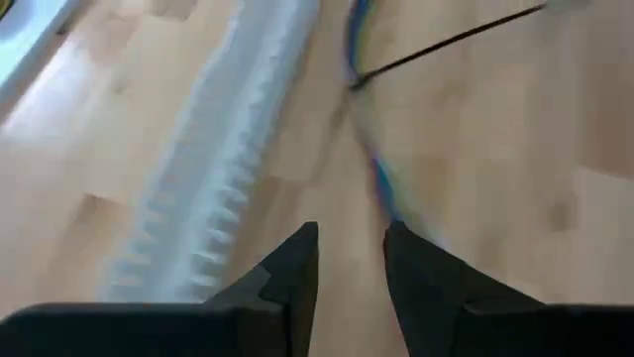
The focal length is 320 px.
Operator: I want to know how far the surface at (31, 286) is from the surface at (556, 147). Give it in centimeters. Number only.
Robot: 40.0
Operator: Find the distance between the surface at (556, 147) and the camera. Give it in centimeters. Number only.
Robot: 24.4
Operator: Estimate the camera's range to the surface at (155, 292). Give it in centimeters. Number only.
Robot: 22.1
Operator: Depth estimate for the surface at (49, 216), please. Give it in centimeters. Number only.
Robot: 24.3
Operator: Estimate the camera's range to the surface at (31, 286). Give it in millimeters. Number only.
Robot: 226
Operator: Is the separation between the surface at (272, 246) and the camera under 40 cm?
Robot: Yes.
